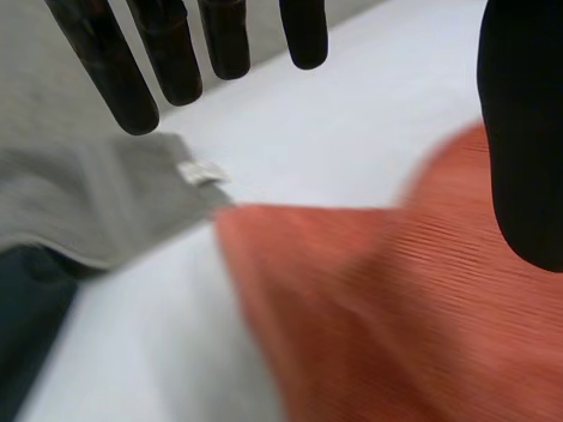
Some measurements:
**Not the pixel distance, the real one: how far is the spot at pixel <392, 12> from the spot at pixel <32, 373>? Report lengths in millimetres. Return JSON.**
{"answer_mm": 697}

**In this picture, how far from the camera is the spot at pixel <4, 119>? Report lengths in millimetres. Return JSON.**
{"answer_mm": 630}

**I need the actual distance from the spot at pixel <350, 32> to the spot at pixel <79, 421>, not the on-screen one. Report lengths in millimetres. Return JSON.**
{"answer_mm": 629}

**At what distance from the camera does the spot at pixel <350, 32> appear? Report lengths in millimetres. Return JSON.**
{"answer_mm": 708}

**How far away does the spot at pixel <32, 373> sit from the point where this was shot? Report lengths in millimetres. Return JSON.**
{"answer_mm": 286}

**Report the depth value at the spot at pixel <64, 158>. Report lengths in millimetres. Return JSON.**
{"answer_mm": 424}

**Under 1700 mm from the camera, the spot at pixel <392, 12>? Return JSON.**
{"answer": true}

**Where along the depth axis is the spot at pixel <58, 318>, counting from the camera? Report lengths in millimetres. Return JSON.**
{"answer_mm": 316}

